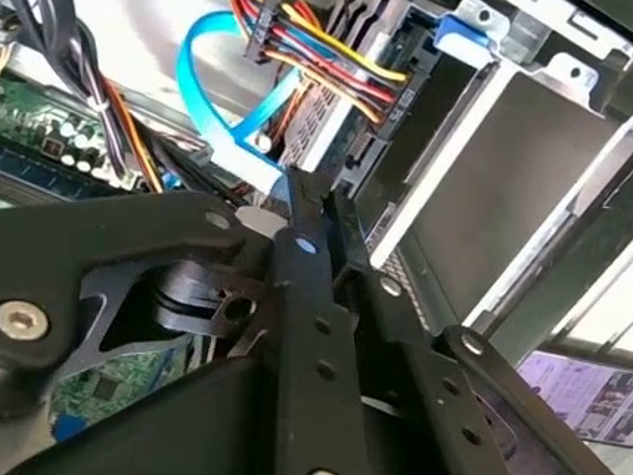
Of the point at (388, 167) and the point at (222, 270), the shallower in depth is the point at (222, 270).
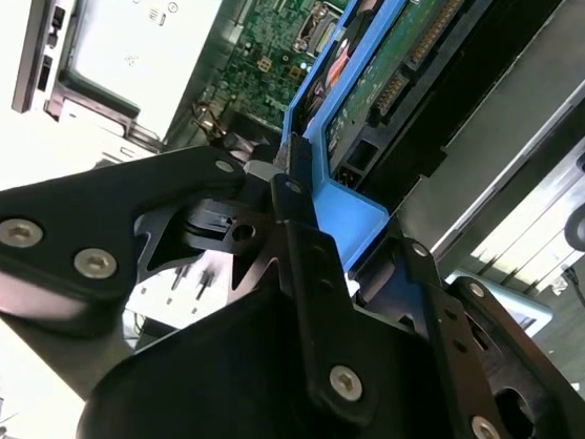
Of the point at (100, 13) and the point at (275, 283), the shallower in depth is the point at (275, 283).
